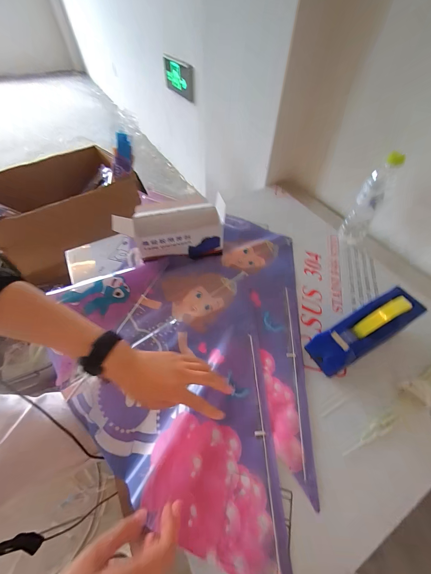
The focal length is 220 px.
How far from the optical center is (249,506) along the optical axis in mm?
316

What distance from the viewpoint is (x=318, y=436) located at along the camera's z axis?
369 mm

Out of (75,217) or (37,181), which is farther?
(37,181)

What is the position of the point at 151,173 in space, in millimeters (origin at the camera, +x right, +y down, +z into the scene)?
(-464, -822, 1620)

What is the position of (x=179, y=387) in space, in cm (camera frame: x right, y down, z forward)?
(-5.0, 14.2, 31.5)

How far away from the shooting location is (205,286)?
1.777 ft

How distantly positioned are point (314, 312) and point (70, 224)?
90.1 cm

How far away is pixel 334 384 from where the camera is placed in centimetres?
41.3

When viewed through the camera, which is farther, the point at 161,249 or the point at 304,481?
the point at 161,249

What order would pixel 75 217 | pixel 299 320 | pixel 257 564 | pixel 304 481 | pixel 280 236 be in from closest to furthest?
pixel 257 564
pixel 304 481
pixel 299 320
pixel 280 236
pixel 75 217

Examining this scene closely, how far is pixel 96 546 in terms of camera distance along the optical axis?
0.220 metres

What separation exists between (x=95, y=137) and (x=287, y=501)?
2.804 meters

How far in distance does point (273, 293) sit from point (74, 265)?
0.522m

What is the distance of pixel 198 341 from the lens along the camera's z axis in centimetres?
46.1

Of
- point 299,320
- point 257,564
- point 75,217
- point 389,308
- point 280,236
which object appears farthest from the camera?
point 75,217

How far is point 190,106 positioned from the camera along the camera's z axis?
1.291m

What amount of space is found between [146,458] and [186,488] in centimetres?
7.3

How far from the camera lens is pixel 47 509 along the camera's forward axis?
61.9 centimetres

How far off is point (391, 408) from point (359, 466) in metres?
0.112

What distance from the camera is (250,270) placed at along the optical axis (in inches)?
22.86

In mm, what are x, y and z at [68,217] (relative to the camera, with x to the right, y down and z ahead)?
(-551, -263, 842)

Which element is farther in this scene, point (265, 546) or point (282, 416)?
point (282, 416)

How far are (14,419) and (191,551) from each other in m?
0.316
